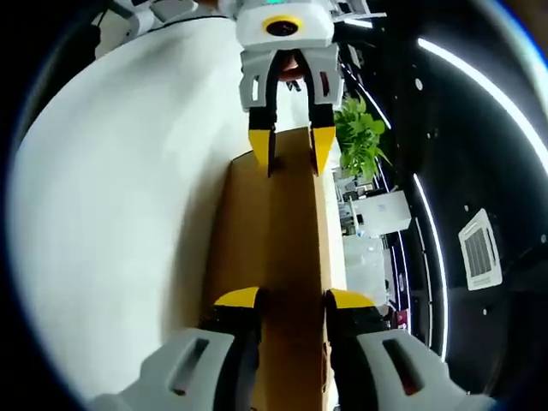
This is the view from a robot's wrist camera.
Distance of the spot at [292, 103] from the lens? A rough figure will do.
Roughly 69 centimetres.
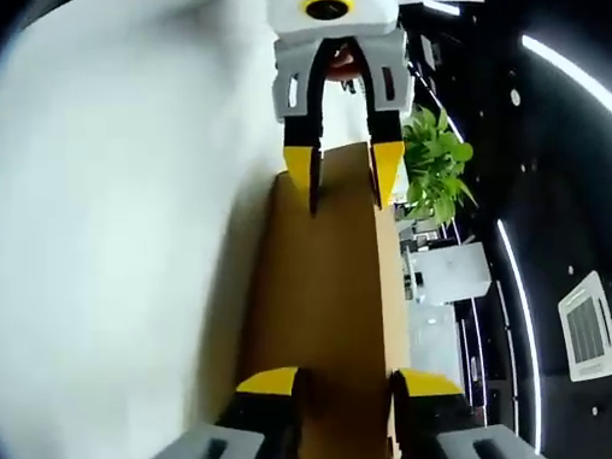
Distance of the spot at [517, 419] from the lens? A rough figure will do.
Roughly 234 centimetres.
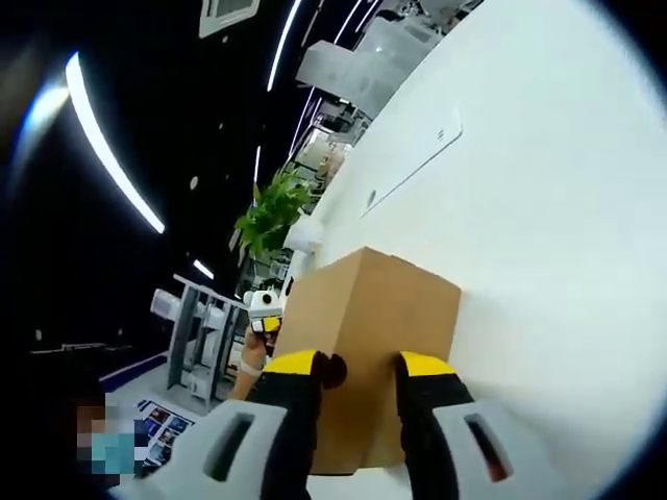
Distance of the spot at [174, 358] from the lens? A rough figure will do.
Roughly 142 centimetres.
